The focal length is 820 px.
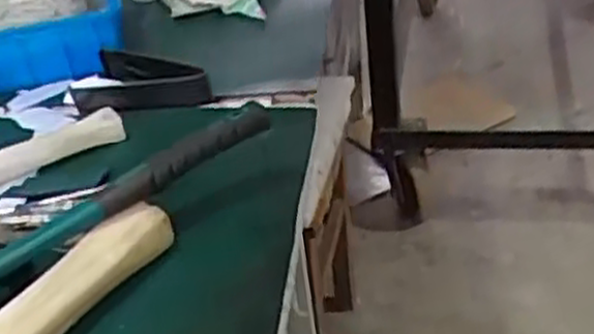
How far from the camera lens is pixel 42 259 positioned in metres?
0.54

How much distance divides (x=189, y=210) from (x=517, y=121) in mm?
1662

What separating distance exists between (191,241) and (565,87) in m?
1.81

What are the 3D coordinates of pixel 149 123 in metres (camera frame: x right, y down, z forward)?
(-0.125, -0.037, 0.689)

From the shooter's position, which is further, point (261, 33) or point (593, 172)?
point (593, 172)

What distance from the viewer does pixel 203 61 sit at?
90.7 cm

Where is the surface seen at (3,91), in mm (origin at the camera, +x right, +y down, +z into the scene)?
(-282, -73, 773)

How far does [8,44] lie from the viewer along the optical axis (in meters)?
0.74

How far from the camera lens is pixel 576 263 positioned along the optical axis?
5.245ft

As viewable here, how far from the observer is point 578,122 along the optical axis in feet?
7.03

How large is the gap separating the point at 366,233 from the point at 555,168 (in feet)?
1.39

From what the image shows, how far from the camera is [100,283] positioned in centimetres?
51.9

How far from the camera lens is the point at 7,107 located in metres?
0.74

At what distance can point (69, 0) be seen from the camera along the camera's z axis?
78.7 cm

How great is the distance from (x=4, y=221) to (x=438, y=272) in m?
1.15

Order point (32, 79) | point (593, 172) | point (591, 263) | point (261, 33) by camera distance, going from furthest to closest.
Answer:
1. point (593, 172)
2. point (591, 263)
3. point (261, 33)
4. point (32, 79)

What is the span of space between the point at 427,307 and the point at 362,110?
0.52 m

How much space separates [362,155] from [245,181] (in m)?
1.32

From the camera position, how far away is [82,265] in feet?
1.68

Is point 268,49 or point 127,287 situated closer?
point 127,287

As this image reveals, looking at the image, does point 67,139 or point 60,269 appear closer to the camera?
point 60,269

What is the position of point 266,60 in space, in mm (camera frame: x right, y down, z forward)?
(-37, -126, 989)

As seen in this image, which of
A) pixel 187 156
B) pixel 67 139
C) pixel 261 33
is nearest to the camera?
pixel 187 156
